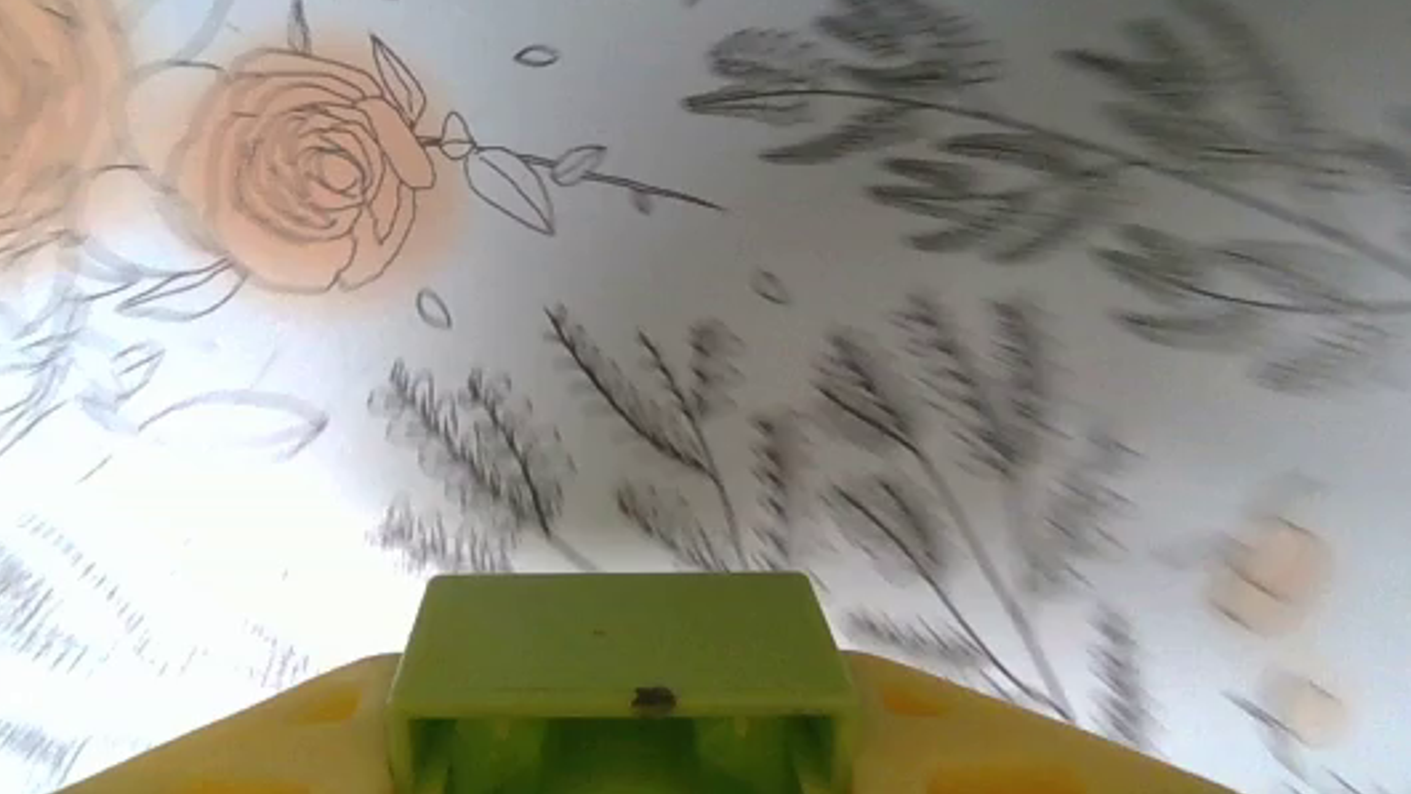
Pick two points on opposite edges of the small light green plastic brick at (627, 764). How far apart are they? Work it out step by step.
True size ≈ 3.2 cm
Opposite edges: (392, 764), (850, 764)
Size in the image = 850 − 392 = 458 px
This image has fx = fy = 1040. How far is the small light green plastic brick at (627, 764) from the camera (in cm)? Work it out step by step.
Distance from the camera = focal length × true size ÷ size in the image = 1040 × 3.2 ÷ 458 = 7.3 cm
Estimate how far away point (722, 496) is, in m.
0.120
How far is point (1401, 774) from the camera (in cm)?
12.6
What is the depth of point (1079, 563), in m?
0.121
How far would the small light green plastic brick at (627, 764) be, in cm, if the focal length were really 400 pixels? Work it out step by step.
Distance from the camera = focal length × true size ÷ size in the image = 400 × 3.2 ÷ 458 = 2.8 cm
